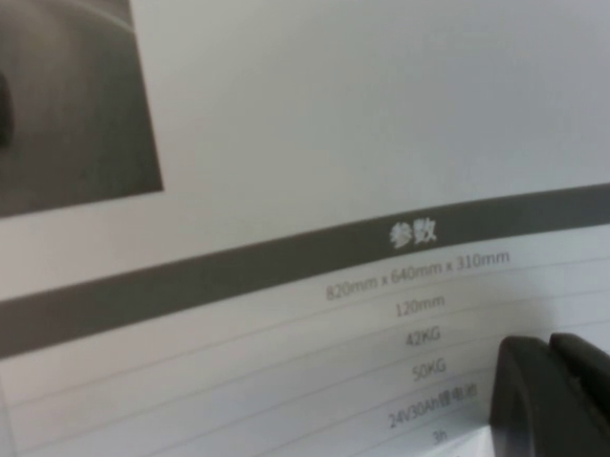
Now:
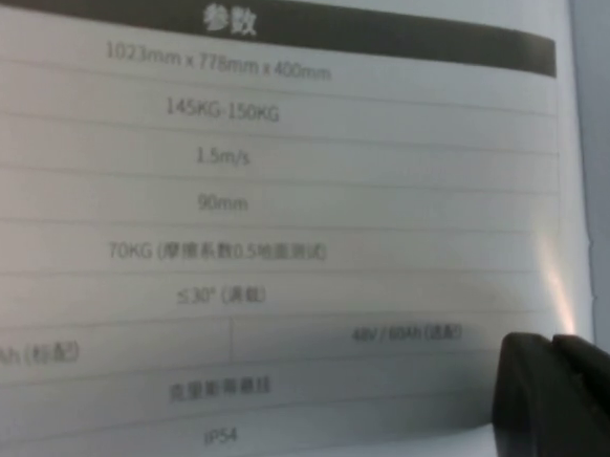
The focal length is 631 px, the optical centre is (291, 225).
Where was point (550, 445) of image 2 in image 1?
on the gripper
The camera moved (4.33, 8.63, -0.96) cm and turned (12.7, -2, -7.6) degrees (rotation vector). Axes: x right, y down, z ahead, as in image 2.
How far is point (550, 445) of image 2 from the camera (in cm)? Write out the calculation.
Match in image 1: it moves with the camera, so can't triangulate
Estimated depth: about 7.9 cm
